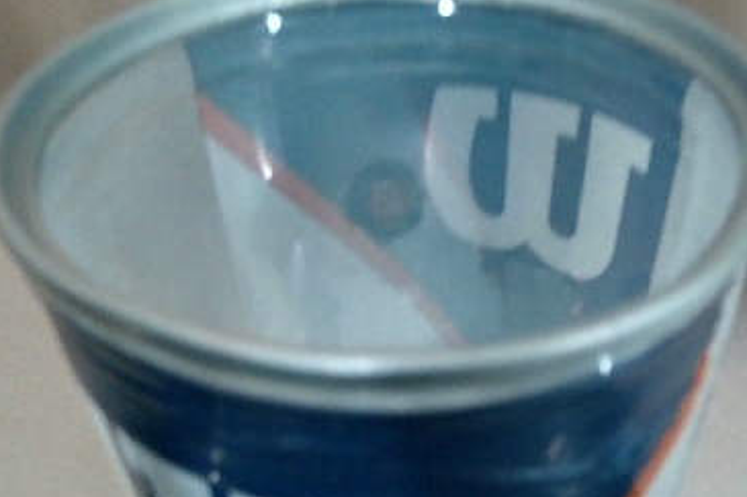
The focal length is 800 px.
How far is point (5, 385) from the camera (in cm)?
16.5
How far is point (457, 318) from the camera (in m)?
0.139
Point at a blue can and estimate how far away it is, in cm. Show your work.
Location: (381, 236)
Opposite edges: (68, 352), (715, 352)
Size in pixels = 715 - 68 = 647 px
Physical size ≈ 11.2 cm
Depth = focal length × physical size / size in pixels = 800 × 11.2 / 647 = 13.8 cm
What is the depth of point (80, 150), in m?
0.121
